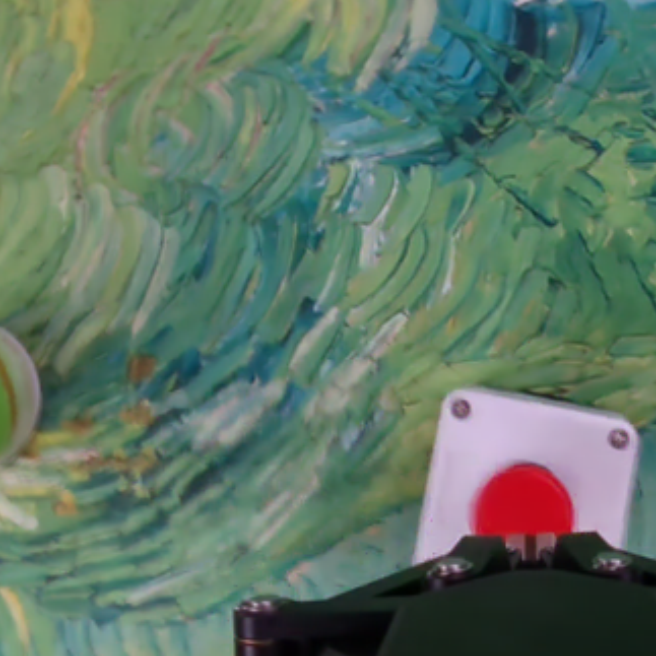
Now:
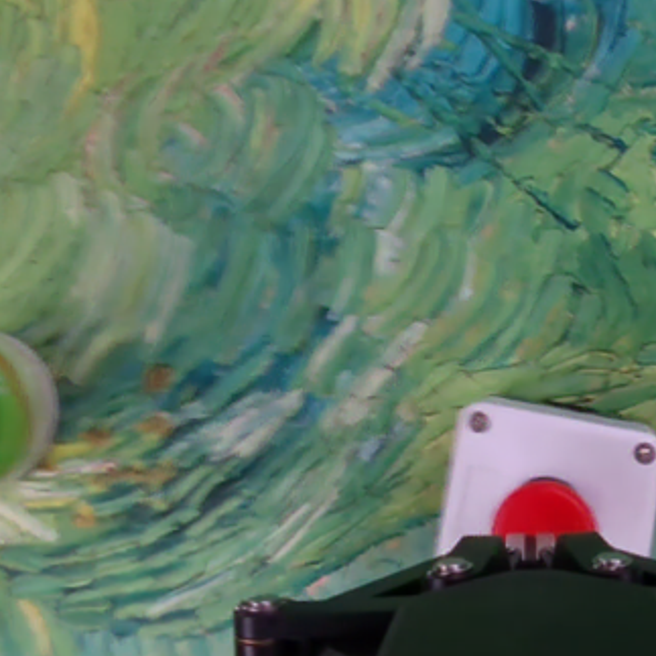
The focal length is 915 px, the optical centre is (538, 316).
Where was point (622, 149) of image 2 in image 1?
[599, 151]
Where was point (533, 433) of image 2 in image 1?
[512, 420]
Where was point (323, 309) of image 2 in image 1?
[308, 301]
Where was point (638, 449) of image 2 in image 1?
[613, 435]
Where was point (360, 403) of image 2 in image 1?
[341, 392]
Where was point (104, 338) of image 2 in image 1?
[89, 328]
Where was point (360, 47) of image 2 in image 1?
[349, 49]
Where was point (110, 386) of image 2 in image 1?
[95, 375]
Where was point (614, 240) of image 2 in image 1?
[590, 237]
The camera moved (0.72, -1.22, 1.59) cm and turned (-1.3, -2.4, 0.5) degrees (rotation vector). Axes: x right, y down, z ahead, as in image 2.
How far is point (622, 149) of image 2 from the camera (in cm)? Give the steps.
Match in image 1: (599, 151)
Lens distortion: small
With the camera's turn undone = (599, 151) rotated by (1.3, 2.4, -0.5) degrees = (636, 128)
Disparity in y = 128 - 149 = -21 px
Pixels from centre = 128 - 316 = -188 px
Depth = (focal length * move down - pixels from centre * move ahead) / disparity = (915 * (-1.22) - (-188) * 1.59) / (-21) = (-1116.3 - (-298.92)) / (-21) = -817.38 / (-21) = 38.9 cm
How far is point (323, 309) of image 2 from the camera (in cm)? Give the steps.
Match in image 1: (308, 301)
Lens distortion: small
With the camera's turn undone = (308, 301) rotated by (1.3, 2.4, -0.5) degrees = (348, 282)
Disparity in y = 282 - 309 = -27 px
Pixels from centre = 282 - 316 = -34 px
Depth = (focal length * move down - pixels from centre * move ahead) / disparity = (915 * (-1.22) - (-34) * 1.59) / (-27) = (-1116.3 - (-54.06)) / (-27) = -1062.24 / (-27) = 39.3 cm
